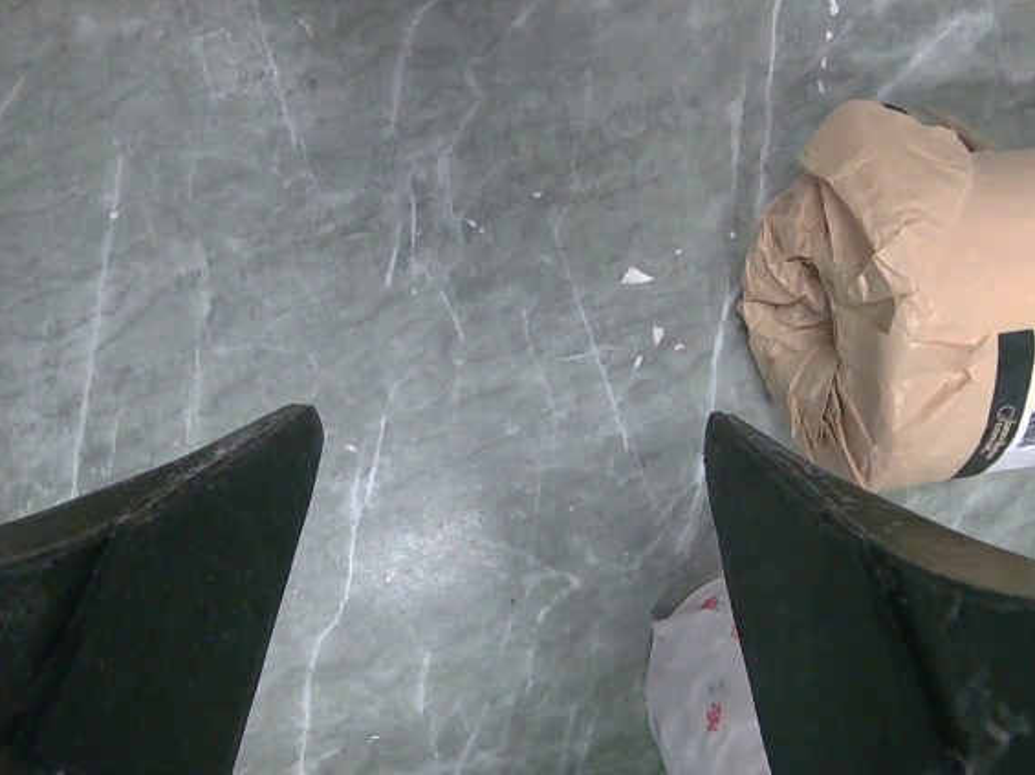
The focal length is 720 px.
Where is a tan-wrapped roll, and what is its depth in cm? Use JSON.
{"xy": [926, 272], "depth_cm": 19.1}
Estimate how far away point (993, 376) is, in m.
0.195
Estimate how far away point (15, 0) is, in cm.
24.1
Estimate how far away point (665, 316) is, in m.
0.283
